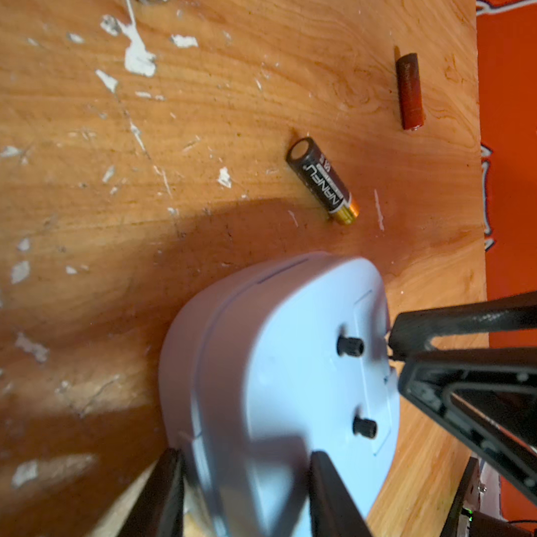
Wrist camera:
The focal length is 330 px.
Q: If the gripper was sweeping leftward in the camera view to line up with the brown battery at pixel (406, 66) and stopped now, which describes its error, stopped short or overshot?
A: overshot
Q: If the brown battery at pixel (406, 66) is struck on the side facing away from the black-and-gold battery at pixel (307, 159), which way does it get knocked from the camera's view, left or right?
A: left
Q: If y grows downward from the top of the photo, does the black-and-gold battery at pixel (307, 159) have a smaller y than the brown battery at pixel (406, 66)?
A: no
